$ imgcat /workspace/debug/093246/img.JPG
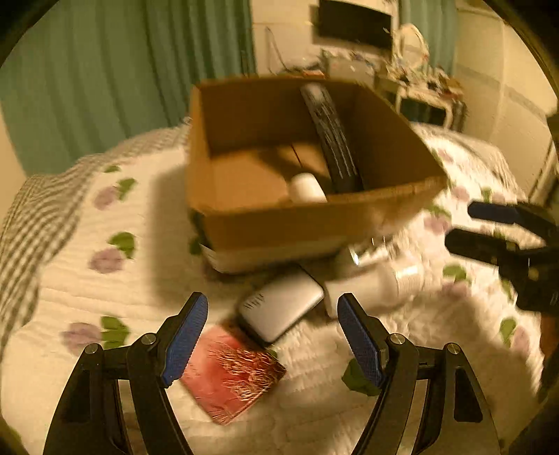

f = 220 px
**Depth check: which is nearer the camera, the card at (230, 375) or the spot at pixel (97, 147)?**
The card at (230, 375)

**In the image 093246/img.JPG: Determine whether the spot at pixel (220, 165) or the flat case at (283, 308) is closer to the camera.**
The flat case at (283, 308)

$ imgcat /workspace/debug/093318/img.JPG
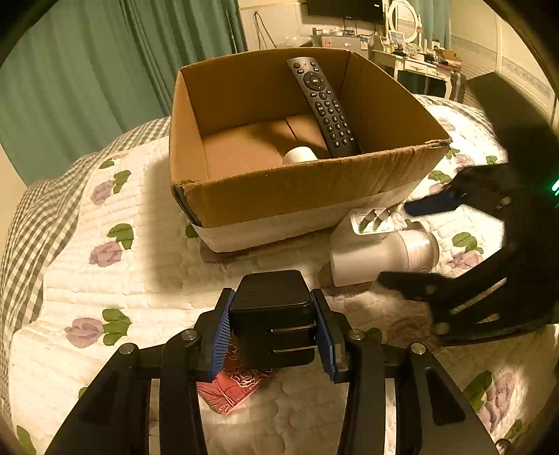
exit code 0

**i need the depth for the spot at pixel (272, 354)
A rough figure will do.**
About 10 centimeters

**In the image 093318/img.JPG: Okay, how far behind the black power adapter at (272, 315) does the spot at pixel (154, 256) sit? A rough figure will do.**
About 12 centimeters

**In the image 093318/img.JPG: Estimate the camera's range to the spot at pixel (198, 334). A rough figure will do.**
About 7 centimeters

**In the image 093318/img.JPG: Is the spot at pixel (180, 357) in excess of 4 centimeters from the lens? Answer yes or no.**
Yes

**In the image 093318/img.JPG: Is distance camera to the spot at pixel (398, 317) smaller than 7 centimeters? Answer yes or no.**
No

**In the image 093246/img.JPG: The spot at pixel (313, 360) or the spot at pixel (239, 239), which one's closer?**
The spot at pixel (239, 239)

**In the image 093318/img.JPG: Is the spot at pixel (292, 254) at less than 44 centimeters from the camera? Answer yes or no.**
Yes

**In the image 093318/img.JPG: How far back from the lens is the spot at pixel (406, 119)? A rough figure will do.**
About 14 centimeters

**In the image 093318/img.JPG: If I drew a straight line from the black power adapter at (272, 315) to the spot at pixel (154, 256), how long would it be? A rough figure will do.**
About 17 centimeters

